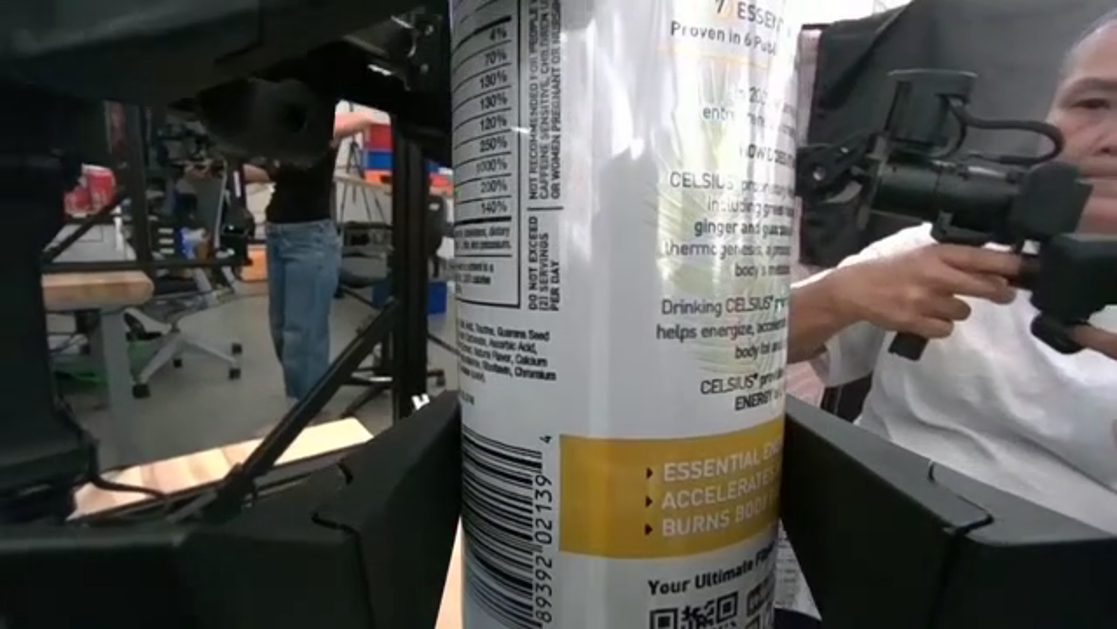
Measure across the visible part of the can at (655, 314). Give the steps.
Real span ≈ 5.0 cm
Endpoints: (458, 314), (786, 314)
Apparent span = 786 − 458 = 328 px
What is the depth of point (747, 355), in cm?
8.0
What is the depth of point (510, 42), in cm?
8.0
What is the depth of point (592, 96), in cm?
7.6
